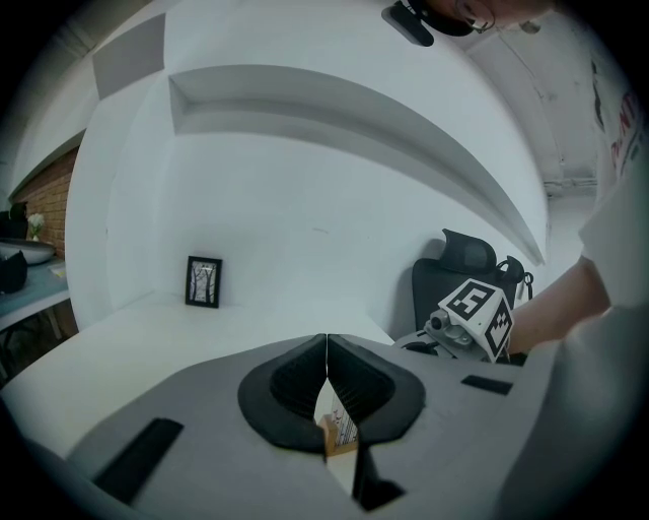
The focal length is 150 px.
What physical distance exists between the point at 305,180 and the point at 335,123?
0.824 feet

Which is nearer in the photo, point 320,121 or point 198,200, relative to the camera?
point 198,200

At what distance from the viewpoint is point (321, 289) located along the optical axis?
0.512 meters

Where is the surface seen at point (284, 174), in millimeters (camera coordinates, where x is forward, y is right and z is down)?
(433, -129, -269)

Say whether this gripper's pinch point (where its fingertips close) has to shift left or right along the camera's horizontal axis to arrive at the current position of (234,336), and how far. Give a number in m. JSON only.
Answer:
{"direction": "left", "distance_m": 0.229}

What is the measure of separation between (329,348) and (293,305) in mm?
419

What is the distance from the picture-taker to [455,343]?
14.1 cm

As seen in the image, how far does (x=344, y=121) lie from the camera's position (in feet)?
1.445

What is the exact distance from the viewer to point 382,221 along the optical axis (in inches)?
20.90

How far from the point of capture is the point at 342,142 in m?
0.454

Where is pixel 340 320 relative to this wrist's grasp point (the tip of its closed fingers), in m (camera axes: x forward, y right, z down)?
(0.430, 0.045, 0.169)

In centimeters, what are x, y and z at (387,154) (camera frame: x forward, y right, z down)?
(49.7, 23.8, -40.5)

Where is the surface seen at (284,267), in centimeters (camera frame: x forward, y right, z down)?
(47.5, -13.1, 2.4)

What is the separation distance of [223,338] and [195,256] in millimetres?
272

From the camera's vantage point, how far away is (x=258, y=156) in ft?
1.329

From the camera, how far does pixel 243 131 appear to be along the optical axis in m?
0.377

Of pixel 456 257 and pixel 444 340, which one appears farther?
pixel 456 257

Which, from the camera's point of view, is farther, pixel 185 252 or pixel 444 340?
pixel 185 252

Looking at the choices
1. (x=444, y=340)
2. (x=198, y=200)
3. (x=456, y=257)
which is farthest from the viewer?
(x=456, y=257)

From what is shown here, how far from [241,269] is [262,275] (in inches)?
2.64

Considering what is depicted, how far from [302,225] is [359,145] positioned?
14.18 inches

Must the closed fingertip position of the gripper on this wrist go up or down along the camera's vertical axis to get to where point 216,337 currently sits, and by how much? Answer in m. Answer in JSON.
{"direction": "down", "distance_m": 0.129}

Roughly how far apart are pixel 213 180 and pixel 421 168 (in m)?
0.792

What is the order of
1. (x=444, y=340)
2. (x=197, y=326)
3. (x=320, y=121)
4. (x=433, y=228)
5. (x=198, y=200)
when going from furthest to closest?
(x=433, y=228)
(x=320, y=121)
(x=198, y=200)
(x=197, y=326)
(x=444, y=340)

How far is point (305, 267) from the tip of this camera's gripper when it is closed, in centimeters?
38.8

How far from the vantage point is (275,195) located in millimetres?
438

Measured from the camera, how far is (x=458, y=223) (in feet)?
2.084
